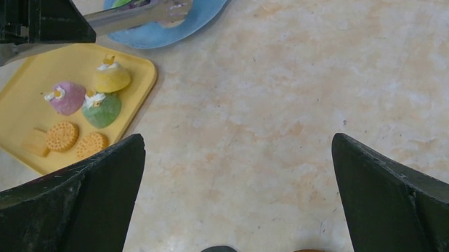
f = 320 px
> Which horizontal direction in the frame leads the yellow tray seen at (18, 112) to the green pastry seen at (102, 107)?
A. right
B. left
A. right
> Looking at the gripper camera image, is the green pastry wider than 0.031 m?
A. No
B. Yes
B. Yes
